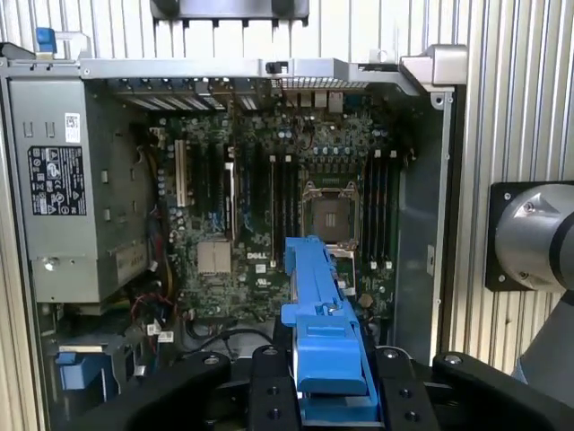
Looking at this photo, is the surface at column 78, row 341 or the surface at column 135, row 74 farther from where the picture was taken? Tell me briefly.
The surface at column 78, row 341 is deeper.
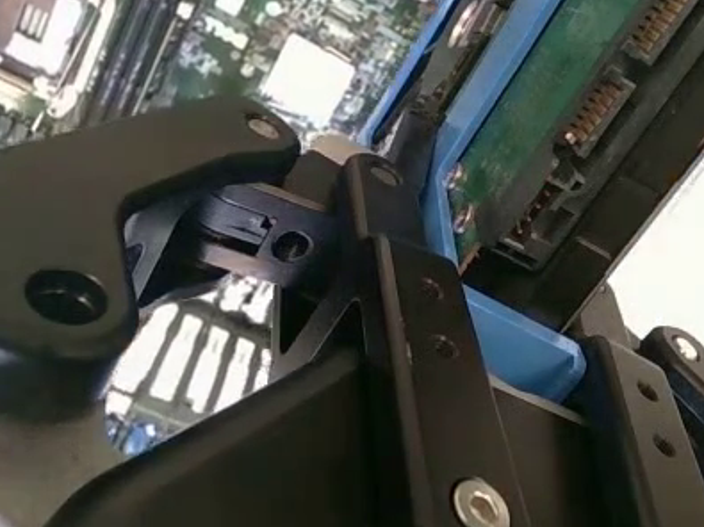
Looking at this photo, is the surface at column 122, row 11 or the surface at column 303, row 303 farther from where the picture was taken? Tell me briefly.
The surface at column 122, row 11 is deeper.
